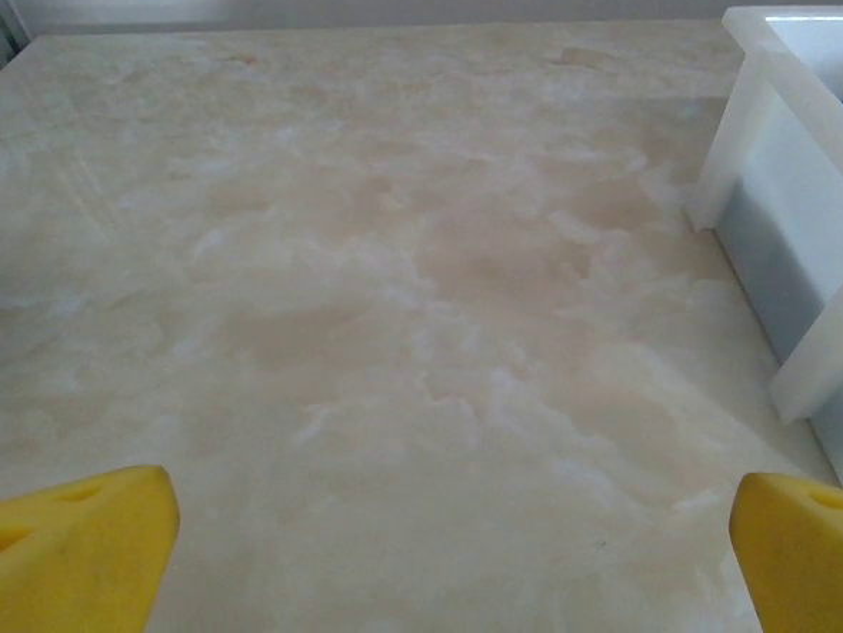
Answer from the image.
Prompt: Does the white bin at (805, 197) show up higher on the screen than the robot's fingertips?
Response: Yes.

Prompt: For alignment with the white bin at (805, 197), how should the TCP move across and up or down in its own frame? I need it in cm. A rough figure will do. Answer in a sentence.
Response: The in-plane displacement from the gripper axis to the white bin at (805, 197) amounts to 11 centimeters right and 2 centimeters up.

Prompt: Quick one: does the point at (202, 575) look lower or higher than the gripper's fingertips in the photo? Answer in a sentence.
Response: The point at (202, 575) is lower in the photo.

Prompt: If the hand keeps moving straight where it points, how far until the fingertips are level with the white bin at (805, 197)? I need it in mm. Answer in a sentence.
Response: Ignoring sideways offset, the white bin at (805, 197) is ahead of the fingertips along the gripper's axis by 103 millimeters.

